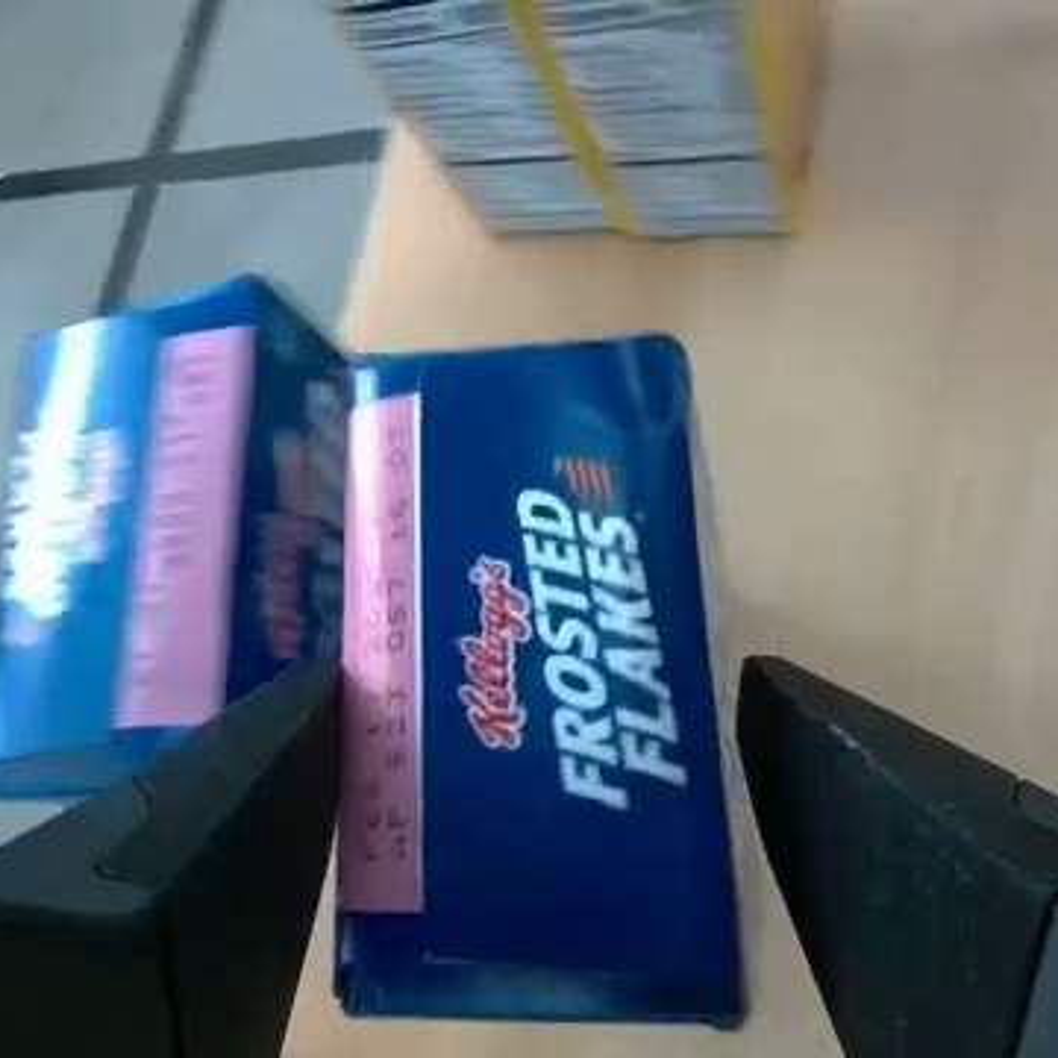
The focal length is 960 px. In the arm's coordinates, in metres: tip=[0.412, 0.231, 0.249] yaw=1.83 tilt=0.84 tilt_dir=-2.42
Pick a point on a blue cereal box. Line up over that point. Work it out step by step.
Blue cereal box: pixel (536, 877)
Spot straight below the gripper: (555, 702)
Offset right in the picture ~ 0.002 m
Offset up in the picture ~ -0.019 m
Picture right, in the arm's axes = (cos(yaw), sin(yaw)) = (cos(1.83), sin(1.83)) = (-0.256, 0.967)
Picture up, in the arm's axes = (-sin(yaw), cos(yaw)) = (-0.967, -0.256)
Move = offset right * picture right + offset up * picture up = 0.002 * (-0.256, 0.967) + (-0.019) * (-0.967, -0.256) = (0.018, 0.007) m
Goal = tip + move = (0.412, 0.231) + (0.018, 0.007) = (0.430, 0.238) m
Distance to move = sqrt(0.018**2 + 0.007**2) = 0.019 m
Lined up before the move (within 0.02 m)? 0.019 < 0.02, so yes
